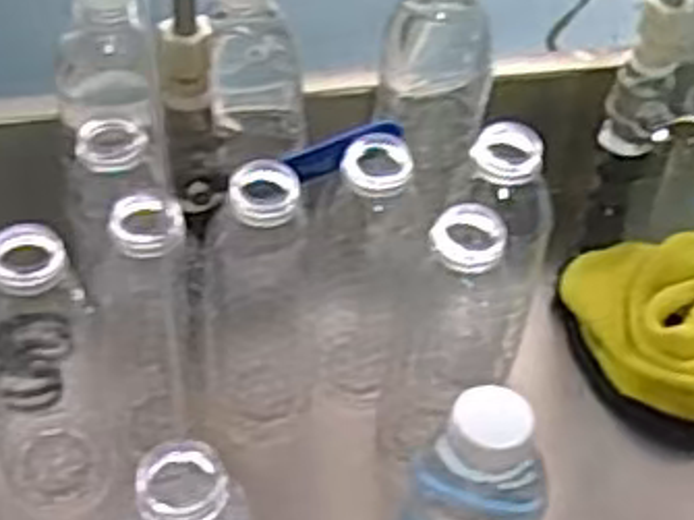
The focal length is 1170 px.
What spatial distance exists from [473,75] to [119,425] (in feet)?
0.90

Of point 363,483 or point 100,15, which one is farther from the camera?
point 363,483

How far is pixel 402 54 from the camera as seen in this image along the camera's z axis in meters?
0.65

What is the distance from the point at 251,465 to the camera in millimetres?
659

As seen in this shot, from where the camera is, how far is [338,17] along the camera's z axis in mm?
756

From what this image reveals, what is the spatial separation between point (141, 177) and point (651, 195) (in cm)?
33.7

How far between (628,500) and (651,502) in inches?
0.56

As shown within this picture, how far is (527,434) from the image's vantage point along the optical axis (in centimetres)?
44.6

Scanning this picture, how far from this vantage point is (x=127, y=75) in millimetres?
599

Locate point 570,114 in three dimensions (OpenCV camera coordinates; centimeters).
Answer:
(14.5, -9.5, 76.4)

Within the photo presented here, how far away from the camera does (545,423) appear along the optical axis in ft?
2.54

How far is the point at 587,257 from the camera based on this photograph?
0.71m

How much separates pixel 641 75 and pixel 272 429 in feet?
0.92

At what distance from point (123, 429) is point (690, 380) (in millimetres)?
318

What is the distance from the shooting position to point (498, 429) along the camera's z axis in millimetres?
450

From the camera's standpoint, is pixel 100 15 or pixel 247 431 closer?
pixel 100 15

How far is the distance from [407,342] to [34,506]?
0.21 metres

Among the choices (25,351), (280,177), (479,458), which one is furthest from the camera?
(25,351)

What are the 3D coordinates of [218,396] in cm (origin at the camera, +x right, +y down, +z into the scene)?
(-7.2, 7.6, 65.3)

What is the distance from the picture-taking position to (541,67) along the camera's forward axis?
29.09 inches

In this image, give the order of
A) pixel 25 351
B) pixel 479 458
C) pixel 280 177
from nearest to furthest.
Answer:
pixel 479 458 → pixel 280 177 → pixel 25 351

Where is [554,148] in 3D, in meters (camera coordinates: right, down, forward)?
(0.136, -0.074, 0.776)

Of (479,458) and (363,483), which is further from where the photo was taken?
(363,483)
